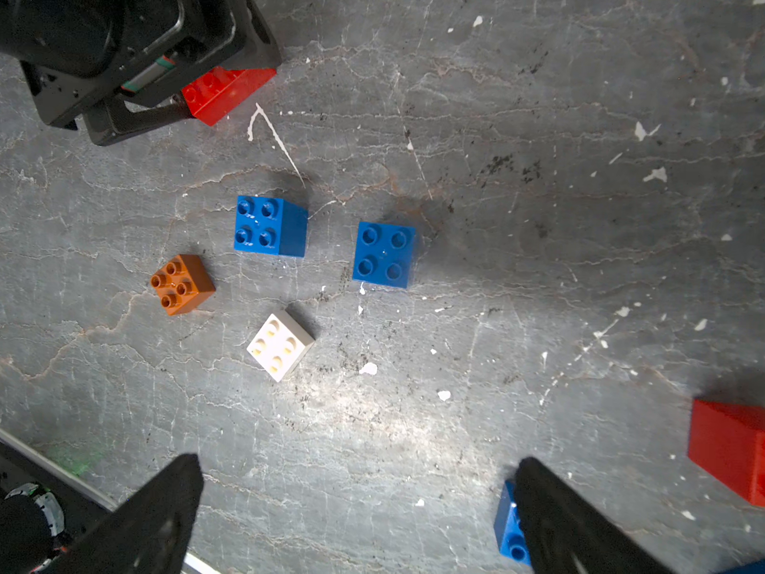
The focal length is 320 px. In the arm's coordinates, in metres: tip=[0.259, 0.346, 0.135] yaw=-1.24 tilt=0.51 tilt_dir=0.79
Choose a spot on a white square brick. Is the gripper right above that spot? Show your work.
White square brick: pixel (281, 341)
Going straight down, the gripper lands at: (408, 367)
Error right in the picture ≈ -0.083 m
Error up in the picture ≈ 0.016 m
Picture right, in the arm's axes = (cos(yaw), sin(yaw)) = (cos(-1.24), sin(-1.24)) = (0.325, -0.946)
Picture up, in the arm's axes = (-sin(yaw), cos(yaw)) = (0.946, 0.325)
Move = error right × picture right + error up × picture up = -0.083 × (0.325, -0.946) + 0.016 × (0.946, 0.325) = (-0.012, 0.084) m
Goal = tip + move = (0.259, 0.346) + (-0.012, 0.084) = (0.247, 0.430) m
Distance to move = √((-0.012)² + 0.084²) = 0.085 m
Lined up (within 0.02 m)? 0.085 ≥ 0.02, so no
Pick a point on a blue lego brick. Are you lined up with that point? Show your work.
Blue lego brick: pixel (271, 222)
Going straight down, the gripper lands at: (408, 367)
Error right in the picture ≈ -0.078 m
Error up in the picture ≈ 0.086 m
Picture right, in the arm's axes = (cos(yaw), sin(yaw)) = (cos(-1.24), sin(-1.24)) = (0.325, -0.946)
Picture up, in the arm's axes = (-sin(yaw), cos(yaw)) = (0.946, 0.325)
Move = error right × picture right + error up × picture up = -0.078 × (0.325, -0.946) + 0.086 × (0.946, 0.325) = (0.056, 0.102) m
Goal = tip + move = (0.259, 0.346) + (0.056, 0.102) = (0.315, 0.448) m
Distance to move = √(0.056² + 0.102²) = 0.116 m
Lined up (within 0.02 m)? 0.116 ≥ 0.02, so no
